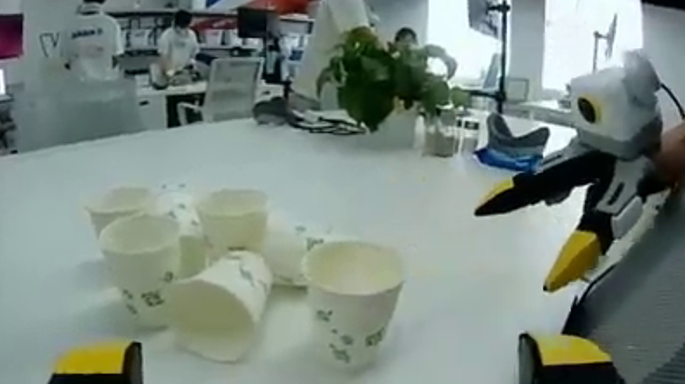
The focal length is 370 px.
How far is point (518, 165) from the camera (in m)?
0.794
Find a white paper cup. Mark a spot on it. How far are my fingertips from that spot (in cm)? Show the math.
Where the fingertips would meet: pixel (322, 313), depth: about 12.4 cm
White paper cup: pixel (353, 277), depth: about 27.0 cm
Forward = object depth - fingertip depth = 27.0 - 12.4 = 14.6 cm
Right of the fingertips: about 2.1 cm
Down from the fingertips: about 2.9 cm
Distance = sqrt(forward^2 + right^2 + down^2) = sqrt(14.6^2 + 2.1^2 + 2.9^2) = 15.0 cm
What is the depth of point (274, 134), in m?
1.097
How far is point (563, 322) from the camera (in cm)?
28.6
